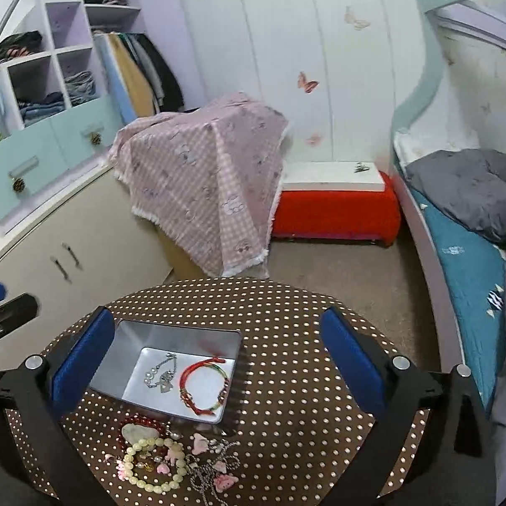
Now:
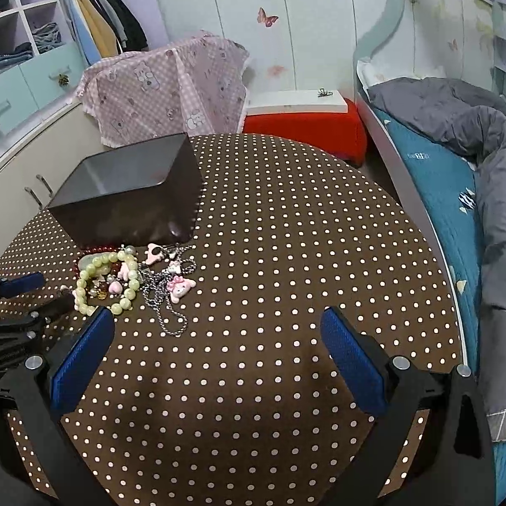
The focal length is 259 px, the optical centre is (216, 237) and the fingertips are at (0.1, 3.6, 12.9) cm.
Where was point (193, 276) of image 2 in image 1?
[236, 473]
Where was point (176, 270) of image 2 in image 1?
[221, 470]
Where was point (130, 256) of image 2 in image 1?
[177, 445]
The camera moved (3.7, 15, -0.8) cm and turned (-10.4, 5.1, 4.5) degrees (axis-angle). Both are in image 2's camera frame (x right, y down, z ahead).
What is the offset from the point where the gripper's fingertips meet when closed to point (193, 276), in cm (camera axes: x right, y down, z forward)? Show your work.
Match in image 1: (236, 473)
Lens distortion: too large to triangulate
Estimated depth: about 21.0 cm
Right of the camera = (x - centre x) * depth / focal length = (193 - 216) * 21.0 / 259 = -1.9 cm
Down from the camera = (y - centre y) * depth / focal length = (276 - 237) * 21.0 / 259 = 3.2 cm
From the fingertips = (right, down, depth) - fingertips = (-1.9, 3.2, 21.0) - (0.1, 3.6, 12.9) = (-2.0, -0.4, 8.1) cm
Between the fingers? no
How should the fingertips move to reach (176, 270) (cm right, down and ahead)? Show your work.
Match in image 1: (221, 470)
Lens distortion: too large to triangulate
Estimated depth: about 20.6 cm
Right of the camera = (x - centre x) * depth / focal length = (176 - 216) * 20.6 / 259 = -3.2 cm
Down from the camera = (y - centre y) * depth / focal length = (270 - 237) * 20.6 / 259 = 2.6 cm
From the fingertips = (right, down, depth) - fingertips = (-3.2, 2.6, 20.6) - (0.1, 3.6, 12.9) = (-3.3, -1.0, 7.7) cm
Between the fingers? no
